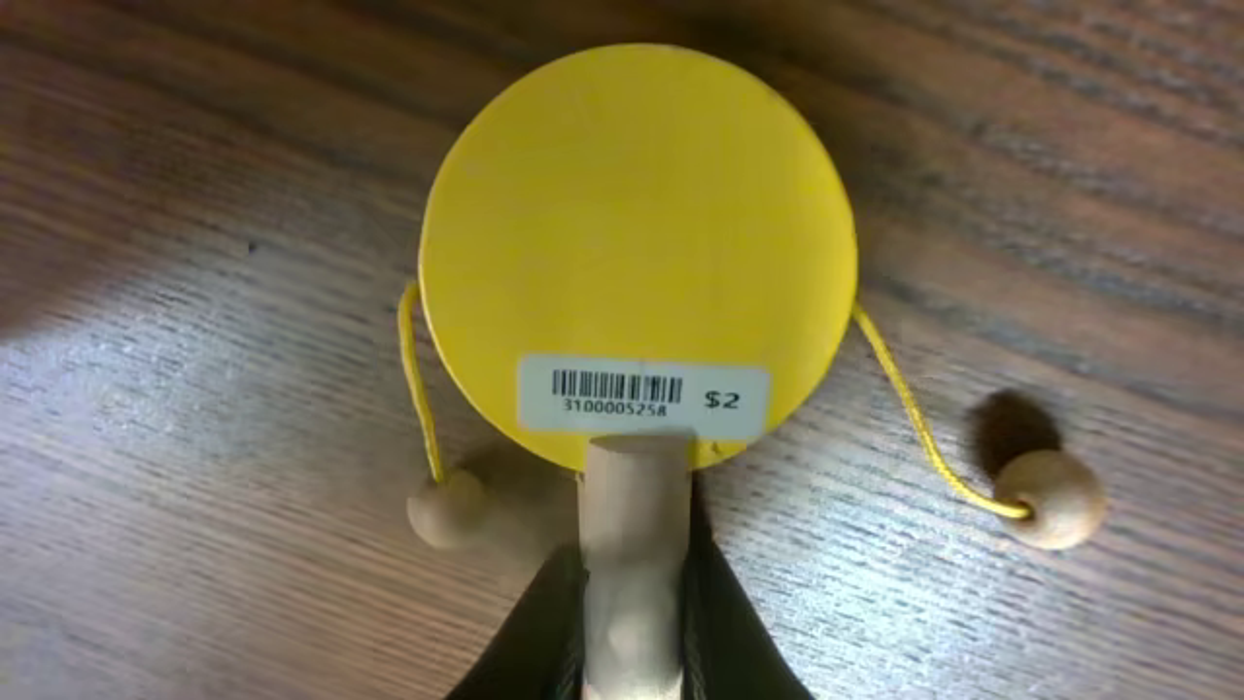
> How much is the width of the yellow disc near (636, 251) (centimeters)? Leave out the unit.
5.2
